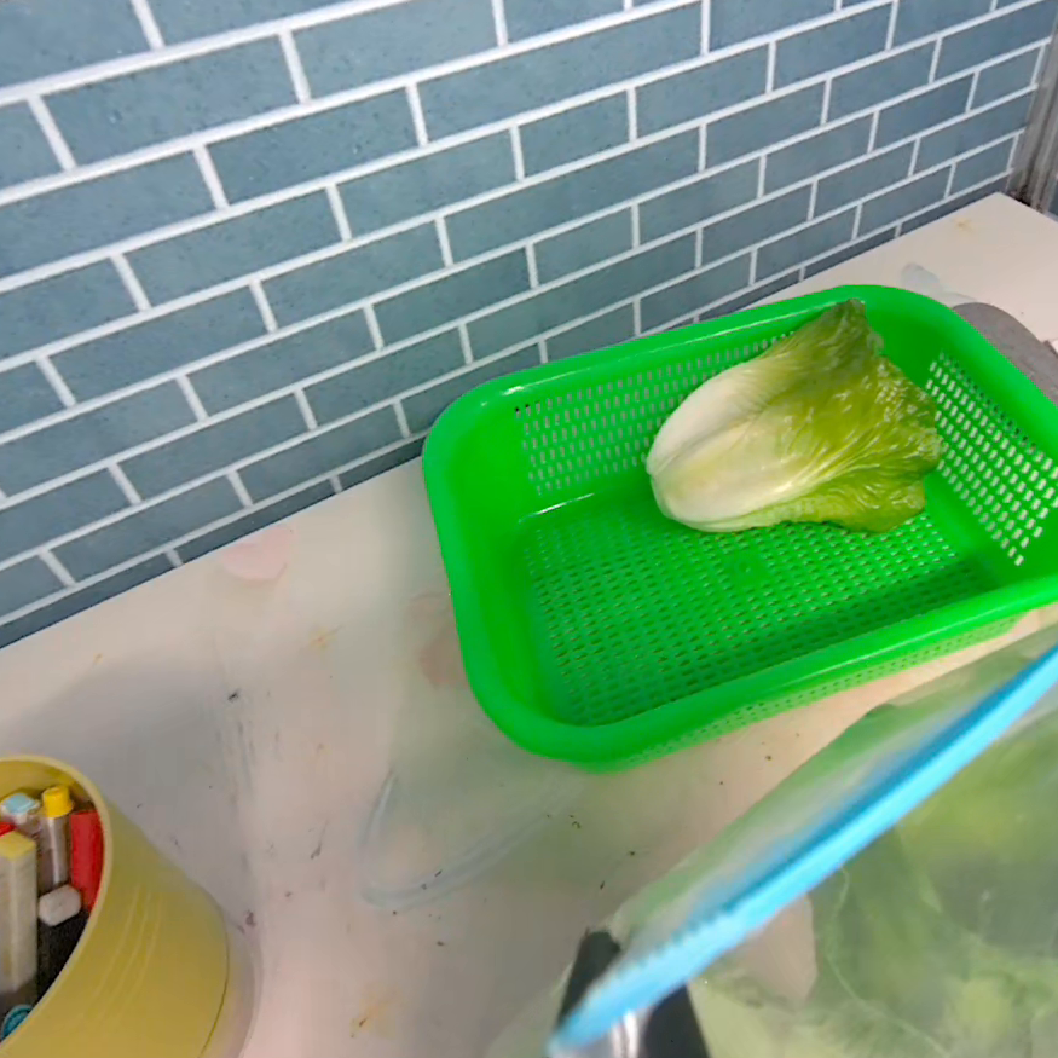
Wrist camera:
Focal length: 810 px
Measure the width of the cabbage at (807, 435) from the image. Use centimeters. 11.4 centimeters or so.
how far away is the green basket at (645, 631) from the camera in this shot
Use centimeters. The green basket at (645, 631) sits about 51.5 centimeters away.
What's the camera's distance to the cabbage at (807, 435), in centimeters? About 50.5 centimeters.
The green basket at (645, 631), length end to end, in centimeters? Looks like 36.5 centimeters.
